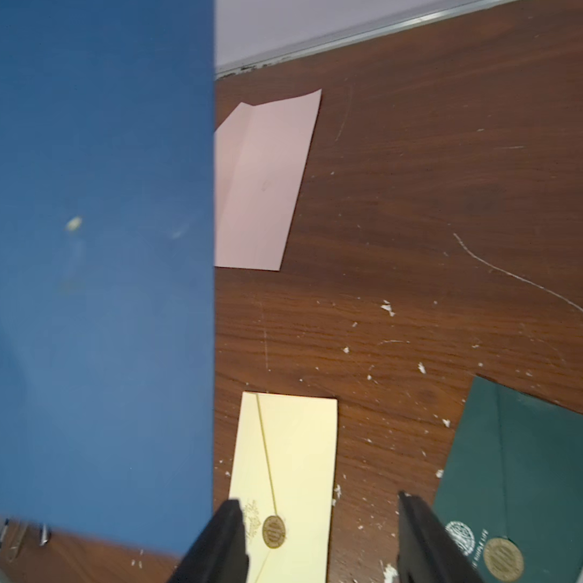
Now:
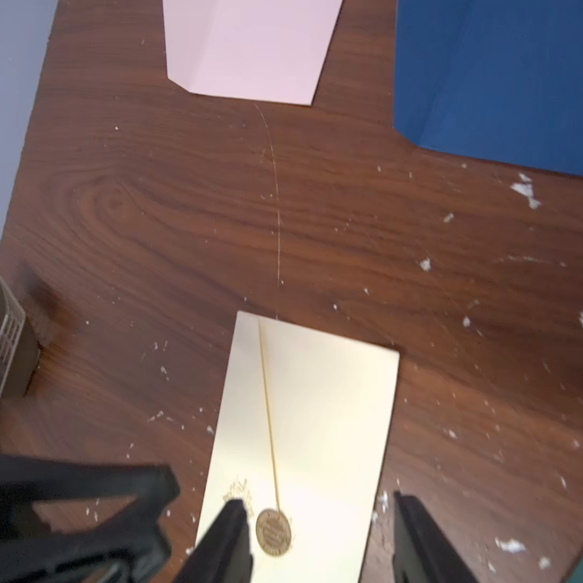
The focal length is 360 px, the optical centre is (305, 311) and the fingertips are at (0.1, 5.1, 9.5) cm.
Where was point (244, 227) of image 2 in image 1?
[244, 339]
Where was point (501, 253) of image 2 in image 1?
[380, 339]
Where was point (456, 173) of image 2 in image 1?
[356, 301]
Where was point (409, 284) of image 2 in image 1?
[339, 361]
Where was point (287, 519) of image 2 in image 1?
[282, 520]
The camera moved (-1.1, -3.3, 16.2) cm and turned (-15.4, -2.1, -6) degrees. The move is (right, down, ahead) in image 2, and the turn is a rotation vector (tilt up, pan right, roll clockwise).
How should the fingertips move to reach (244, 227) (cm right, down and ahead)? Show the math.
Same point in image 1: (244, 339)
Lens distortion: small, but non-square pixels can throw off triangulation
Depth by eye: about 26.9 cm
Right of the camera: about -4.6 cm
Down from the camera: about -5.9 cm
Offset = (right, down, depth) - fingertips = (-4.6, -5.9, 26.9) - (0.1, 5.1, 9.5) = (-4.7, -11.0, 17.4) cm
Would the fingertips close on that exact spot? no
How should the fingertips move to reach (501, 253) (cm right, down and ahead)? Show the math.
Same point in image 1: (380, 339)
Lens distortion: small
With the camera's turn undone = (380, 339) rotated by (15.4, 2.1, 6) degrees = (397, 250)
Parallax in x = 397 - 501 = -104 px
Pixels from centre = 397 - 305 = 92 px
Depth = (focal length * move right - pixels from centre * move ahead) / parallax = (360 * (-1.1) - 92 * 16.2) / (-104) = (-396 - 1490.4) / (-104) = -1886.4 / (-104) = 18.1 cm
Right of the camera = (x - centre x) * depth / focal length = (501 - 305) * 18.1 / 360 = 9.9 cm
Down from the camera = (y - centre y) * depth / focal length = (253 - 311) * 18.1 / 360 = -2.9 cm
Offset = (right, down, depth) - fingertips = (9.9, -2.9, 18.1) - (0.1, 5.1, 9.5) = (9.8, -8.0, 8.6) cm
Would the fingertips close on that exact spot? no
